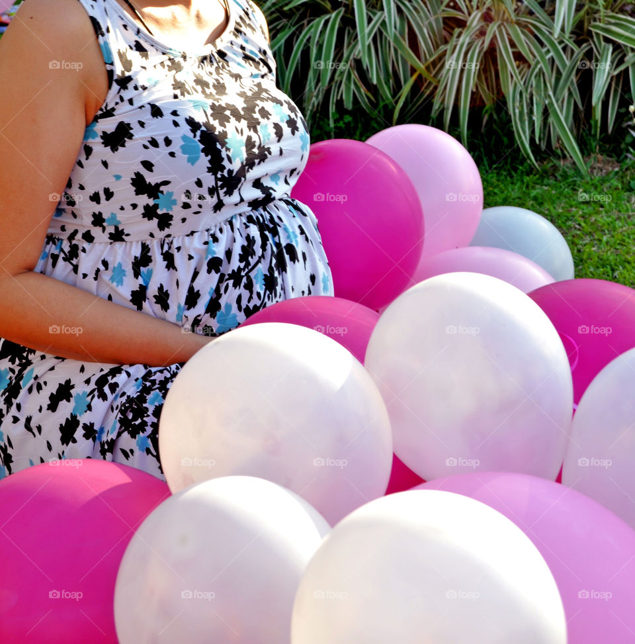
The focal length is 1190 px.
From the viewpoint of this photo, the light pink balloon at pixel (485, 266) is 174 cm away.
From one end to the other, the gathered waistline of dress at pixel (173, 230) is roughly 33 cm.
